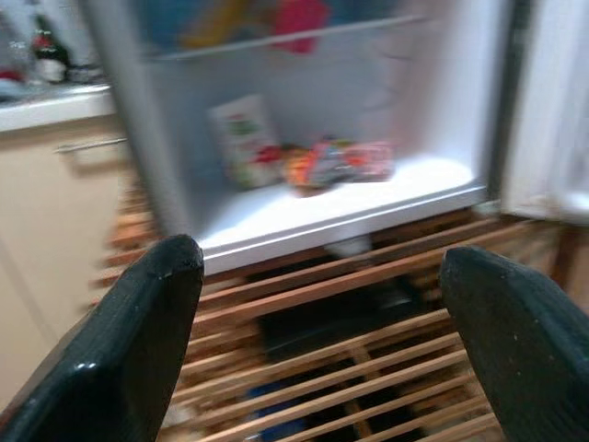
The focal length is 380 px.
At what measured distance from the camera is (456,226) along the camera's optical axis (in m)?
0.522

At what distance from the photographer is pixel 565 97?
1.093ft

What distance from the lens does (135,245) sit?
556mm

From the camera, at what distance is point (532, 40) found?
0.371m

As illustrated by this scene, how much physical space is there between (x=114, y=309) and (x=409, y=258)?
16.50 inches

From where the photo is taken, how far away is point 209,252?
1.429 feet

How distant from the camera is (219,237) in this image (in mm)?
447

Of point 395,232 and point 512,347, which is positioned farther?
point 395,232

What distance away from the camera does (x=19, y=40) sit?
1022 mm

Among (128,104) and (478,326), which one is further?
(128,104)

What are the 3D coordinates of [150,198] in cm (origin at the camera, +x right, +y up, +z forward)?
(-15.4, 2.5, 39.2)

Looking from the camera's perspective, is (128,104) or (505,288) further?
(128,104)

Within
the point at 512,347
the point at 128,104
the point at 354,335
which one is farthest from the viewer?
the point at 354,335

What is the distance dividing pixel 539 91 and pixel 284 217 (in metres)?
0.311

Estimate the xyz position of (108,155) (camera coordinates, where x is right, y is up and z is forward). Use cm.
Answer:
(-39.7, 14.2, 78.3)

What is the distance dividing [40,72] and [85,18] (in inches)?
37.72

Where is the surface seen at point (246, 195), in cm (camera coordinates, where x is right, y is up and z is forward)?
(-7.3, 3.8, 53.9)

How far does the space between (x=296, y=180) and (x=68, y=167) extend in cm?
54.5

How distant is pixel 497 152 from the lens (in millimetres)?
452

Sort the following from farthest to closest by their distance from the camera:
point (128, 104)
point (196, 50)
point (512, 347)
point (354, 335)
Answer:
point (354, 335) → point (196, 50) → point (128, 104) → point (512, 347)

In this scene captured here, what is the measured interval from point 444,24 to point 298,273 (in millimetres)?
370

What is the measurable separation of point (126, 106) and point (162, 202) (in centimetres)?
10.2

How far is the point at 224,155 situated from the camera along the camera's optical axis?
21.94 inches
